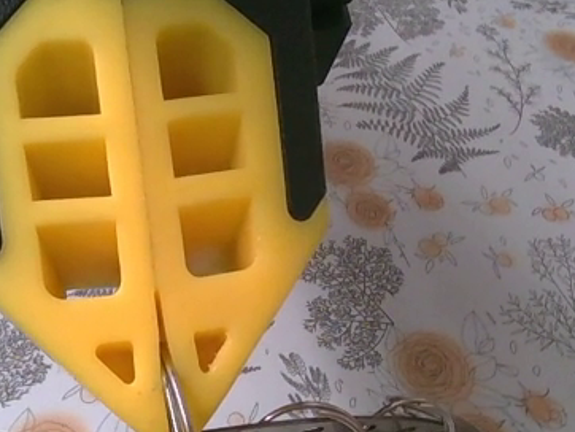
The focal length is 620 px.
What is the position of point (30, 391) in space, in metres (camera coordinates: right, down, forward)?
(-0.125, 0.086, 0.286)

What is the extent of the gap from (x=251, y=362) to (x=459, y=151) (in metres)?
0.213

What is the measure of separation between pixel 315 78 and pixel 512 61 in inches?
18.09

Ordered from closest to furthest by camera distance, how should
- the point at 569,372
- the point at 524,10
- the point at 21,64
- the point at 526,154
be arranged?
1. the point at 21,64
2. the point at 569,372
3. the point at 526,154
4. the point at 524,10

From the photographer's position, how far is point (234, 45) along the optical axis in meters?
0.086

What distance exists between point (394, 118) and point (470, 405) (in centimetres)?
21.1

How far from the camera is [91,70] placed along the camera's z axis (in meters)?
0.083

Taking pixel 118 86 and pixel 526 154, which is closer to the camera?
pixel 118 86

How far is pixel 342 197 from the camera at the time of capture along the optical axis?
394 millimetres

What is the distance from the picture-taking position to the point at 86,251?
0.285 feet

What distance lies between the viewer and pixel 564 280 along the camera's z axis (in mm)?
372

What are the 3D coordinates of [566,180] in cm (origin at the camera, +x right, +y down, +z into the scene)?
(17.8, -2.2, 42.5)

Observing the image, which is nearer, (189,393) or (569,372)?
(189,393)

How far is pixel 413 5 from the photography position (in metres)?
0.545

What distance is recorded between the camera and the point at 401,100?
0.461 m

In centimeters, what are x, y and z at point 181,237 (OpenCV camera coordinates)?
(-1.4, 0.3, 8.4)

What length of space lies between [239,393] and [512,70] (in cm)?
33.8

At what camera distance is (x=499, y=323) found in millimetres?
347

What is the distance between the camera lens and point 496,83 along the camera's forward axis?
48.6cm

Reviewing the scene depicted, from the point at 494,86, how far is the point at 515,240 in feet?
0.482

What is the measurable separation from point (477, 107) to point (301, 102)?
40.4 centimetres

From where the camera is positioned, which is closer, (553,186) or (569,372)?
(569,372)

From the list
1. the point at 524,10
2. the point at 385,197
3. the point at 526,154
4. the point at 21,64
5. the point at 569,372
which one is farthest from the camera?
the point at 524,10
